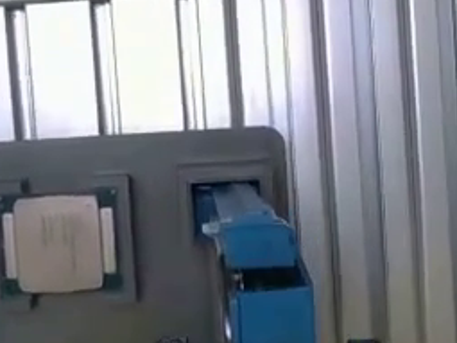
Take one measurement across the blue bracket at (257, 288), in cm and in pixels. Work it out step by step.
True size ≈ 1.9 cm
Edges: (229, 295), (306, 278)
Size in the image = √((306 − 229)² + (295 − 278)²) = 79 px
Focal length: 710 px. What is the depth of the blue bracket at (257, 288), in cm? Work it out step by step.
Depth = focal length × true size / size in the image = 710 × 1.9 / 79 = 17.1 cm
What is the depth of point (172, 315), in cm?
32.1
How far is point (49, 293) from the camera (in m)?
0.32
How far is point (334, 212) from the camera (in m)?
0.33
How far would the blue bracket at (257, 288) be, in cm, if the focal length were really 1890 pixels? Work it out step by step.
Depth = focal length × true size / size in the image = 1890 × 1.9 / 79 = 45.5 cm
